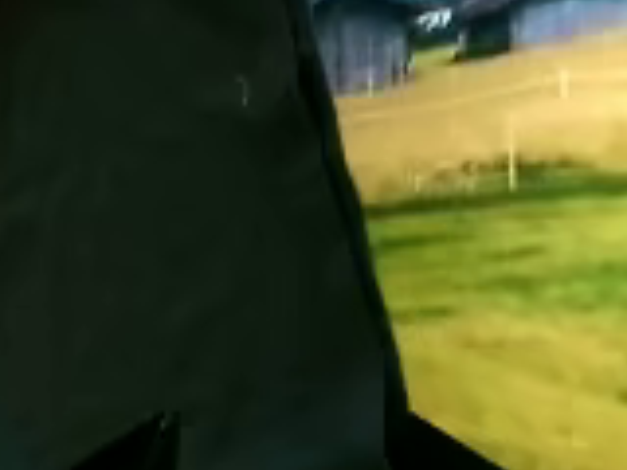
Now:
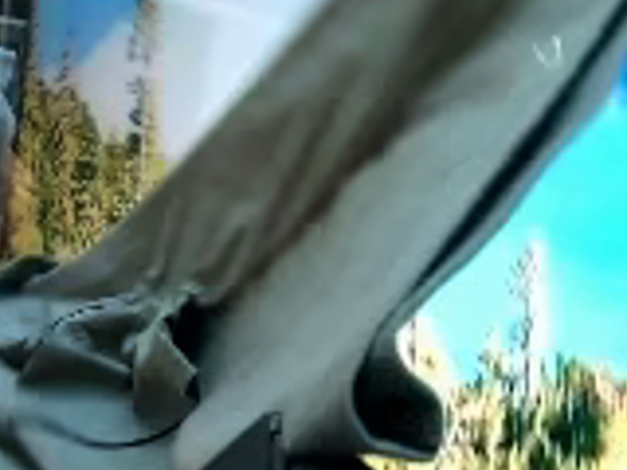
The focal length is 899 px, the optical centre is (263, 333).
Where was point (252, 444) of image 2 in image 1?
on the gripper
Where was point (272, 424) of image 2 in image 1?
on the gripper
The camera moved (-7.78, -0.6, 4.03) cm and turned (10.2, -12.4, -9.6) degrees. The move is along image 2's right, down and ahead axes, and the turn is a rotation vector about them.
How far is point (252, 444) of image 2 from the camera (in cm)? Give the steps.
Same point in image 1: it moves with the camera, so can't triangulate
Depth ≈ 14.8 cm
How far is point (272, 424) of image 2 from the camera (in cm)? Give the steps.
Same point in image 1: it moves with the camera, so can't triangulate
Depth ≈ 15.8 cm
